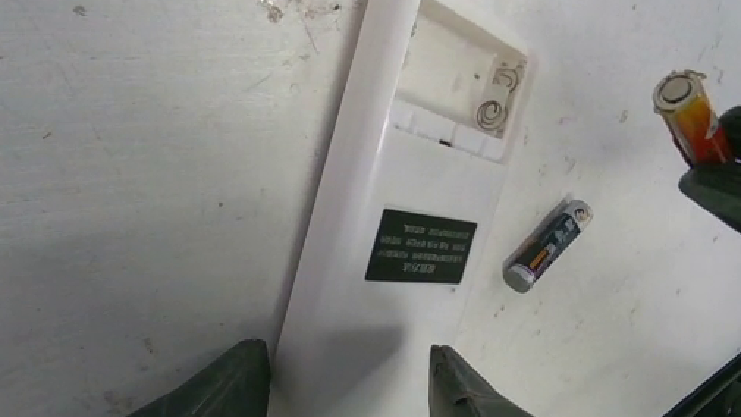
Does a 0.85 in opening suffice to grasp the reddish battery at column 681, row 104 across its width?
yep

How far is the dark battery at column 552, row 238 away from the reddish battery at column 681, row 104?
roughly 8.3 cm

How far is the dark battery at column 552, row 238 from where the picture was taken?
roughly 22.1 cm

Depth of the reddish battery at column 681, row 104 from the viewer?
roughly 14.1 cm

